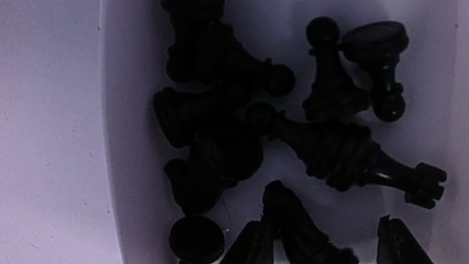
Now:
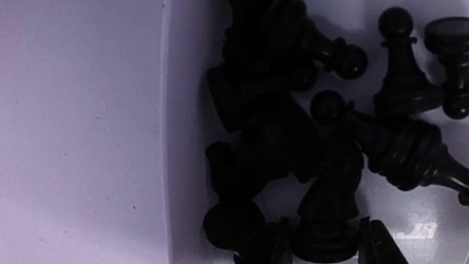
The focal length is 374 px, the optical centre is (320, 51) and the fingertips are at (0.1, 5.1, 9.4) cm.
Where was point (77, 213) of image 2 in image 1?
[62, 218]
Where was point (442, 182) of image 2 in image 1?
[378, 181]
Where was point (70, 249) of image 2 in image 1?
[57, 254]
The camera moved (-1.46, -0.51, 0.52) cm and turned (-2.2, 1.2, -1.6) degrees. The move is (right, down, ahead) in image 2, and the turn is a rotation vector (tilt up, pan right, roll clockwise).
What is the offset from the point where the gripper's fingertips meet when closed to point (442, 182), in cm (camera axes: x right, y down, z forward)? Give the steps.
Same point in image 1: (378, 181)
Lens distortion: too large to triangulate
Depth by eye ≈ 8.2 cm
Right of the camera ≈ 2.9 cm
Down from the camera ≈ 3.1 cm
From the fingertips = (right, down, depth) − fingertips = (2.9, 3.1, 8.2) − (0.1, 5.1, 9.4) = (2.8, -2.0, -1.2) cm
Would the fingertips close on that exact spot? no
